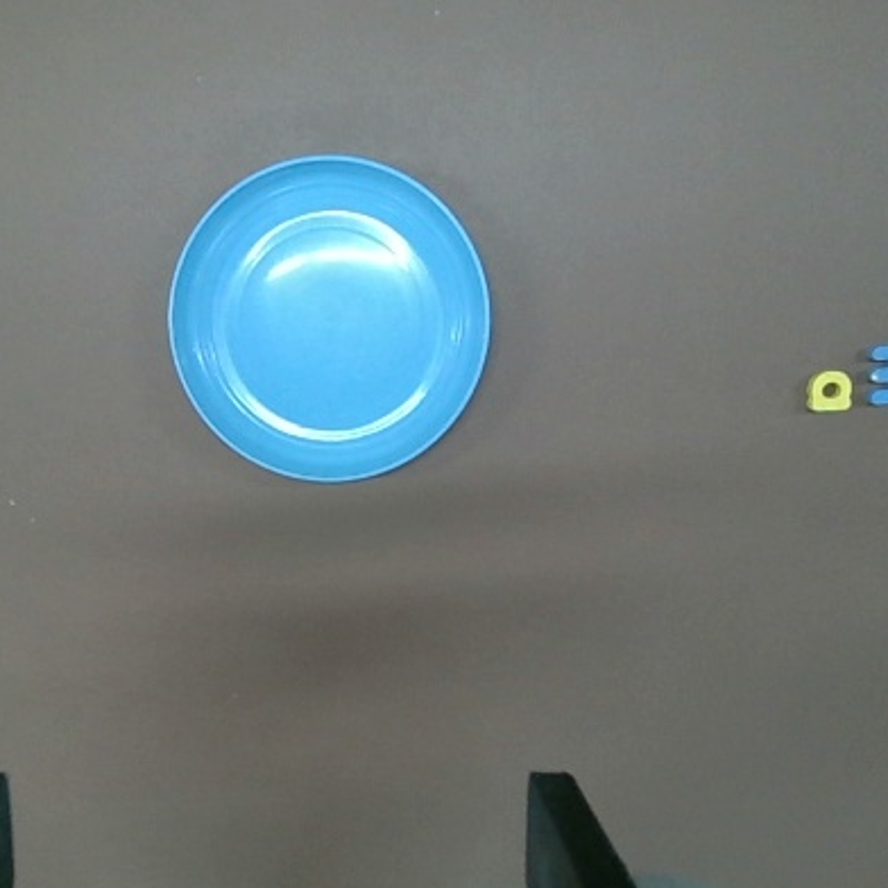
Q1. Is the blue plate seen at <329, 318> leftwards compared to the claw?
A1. no

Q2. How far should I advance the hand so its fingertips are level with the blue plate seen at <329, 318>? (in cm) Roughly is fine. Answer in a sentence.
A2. Only counting the approach direction, the blue plate seen at <329, 318> is forward of the fingertip plane by 40 centimetres.

